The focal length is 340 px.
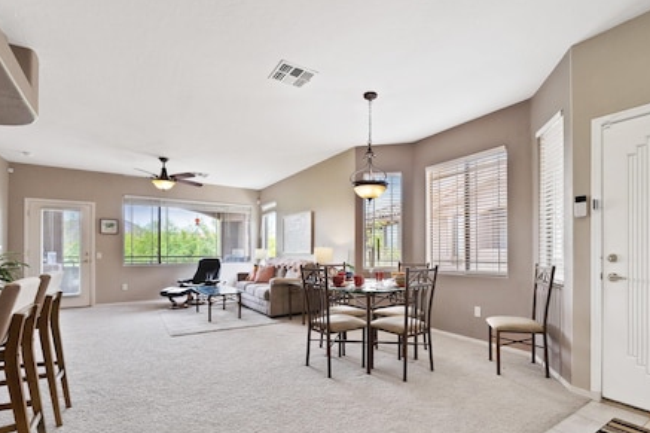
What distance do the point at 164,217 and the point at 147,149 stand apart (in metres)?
2.56

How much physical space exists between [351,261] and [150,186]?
5.08 metres

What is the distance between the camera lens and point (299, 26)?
2.62 metres

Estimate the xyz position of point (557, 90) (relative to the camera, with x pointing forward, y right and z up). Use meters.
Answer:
(2.95, 2.04, 1.08)

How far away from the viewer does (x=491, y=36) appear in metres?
2.64

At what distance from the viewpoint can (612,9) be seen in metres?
2.30

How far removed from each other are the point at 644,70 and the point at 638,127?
378 millimetres

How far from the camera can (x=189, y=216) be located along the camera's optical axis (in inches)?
326

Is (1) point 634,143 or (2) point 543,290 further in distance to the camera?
(2) point 543,290

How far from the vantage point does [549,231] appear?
3094 mm

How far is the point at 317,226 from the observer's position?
20.8ft

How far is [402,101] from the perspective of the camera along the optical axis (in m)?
3.78

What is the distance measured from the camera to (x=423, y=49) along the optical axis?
284 centimetres

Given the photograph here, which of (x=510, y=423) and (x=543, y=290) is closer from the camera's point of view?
(x=510, y=423)

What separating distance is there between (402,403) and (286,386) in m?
0.96

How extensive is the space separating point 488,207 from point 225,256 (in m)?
6.51

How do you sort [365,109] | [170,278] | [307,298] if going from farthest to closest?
[170,278]
[365,109]
[307,298]

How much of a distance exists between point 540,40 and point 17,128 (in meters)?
6.13

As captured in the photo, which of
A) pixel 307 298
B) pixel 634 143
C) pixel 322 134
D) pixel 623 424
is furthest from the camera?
pixel 322 134

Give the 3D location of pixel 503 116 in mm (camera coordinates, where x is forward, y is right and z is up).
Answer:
(3877, 2056, 1110)

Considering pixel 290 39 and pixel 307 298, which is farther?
pixel 307 298

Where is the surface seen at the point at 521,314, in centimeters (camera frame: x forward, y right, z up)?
(345, 214, -108)

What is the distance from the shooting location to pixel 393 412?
2163 millimetres
